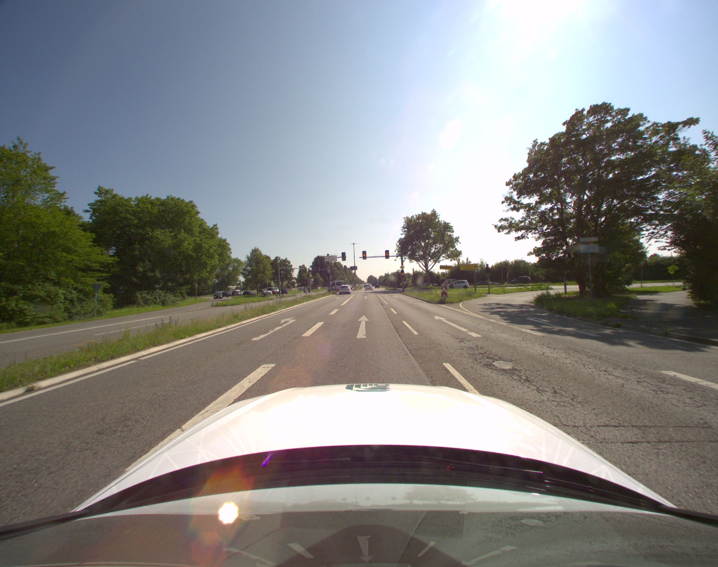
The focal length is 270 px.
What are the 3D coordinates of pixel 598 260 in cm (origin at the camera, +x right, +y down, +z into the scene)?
(1436, -131, 1646)

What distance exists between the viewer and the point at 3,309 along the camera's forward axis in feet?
52.4

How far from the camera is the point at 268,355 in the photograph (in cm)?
602

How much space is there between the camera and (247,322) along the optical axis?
11630 mm

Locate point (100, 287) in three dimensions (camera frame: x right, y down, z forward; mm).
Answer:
(-20411, 454, 20787)

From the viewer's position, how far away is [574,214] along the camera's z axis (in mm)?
18271

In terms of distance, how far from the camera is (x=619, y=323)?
9.11 metres

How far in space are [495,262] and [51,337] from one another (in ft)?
214

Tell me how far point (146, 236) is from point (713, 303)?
157 ft

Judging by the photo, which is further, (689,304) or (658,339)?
(689,304)

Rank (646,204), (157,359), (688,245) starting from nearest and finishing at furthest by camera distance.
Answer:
(157,359), (688,245), (646,204)

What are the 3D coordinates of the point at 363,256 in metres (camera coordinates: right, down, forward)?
(-0.15, -4.15, 43.76)

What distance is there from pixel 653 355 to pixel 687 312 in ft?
26.3

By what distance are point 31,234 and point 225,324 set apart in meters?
17.1

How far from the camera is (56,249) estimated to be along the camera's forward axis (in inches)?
821

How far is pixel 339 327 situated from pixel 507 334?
5.53 m

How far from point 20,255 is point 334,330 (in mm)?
25285

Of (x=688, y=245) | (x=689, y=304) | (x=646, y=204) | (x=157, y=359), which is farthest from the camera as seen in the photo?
(x=646, y=204)

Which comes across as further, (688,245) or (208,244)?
(208,244)

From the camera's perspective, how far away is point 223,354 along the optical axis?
6.20 meters

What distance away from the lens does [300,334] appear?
864 centimetres

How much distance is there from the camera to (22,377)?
4.34 m
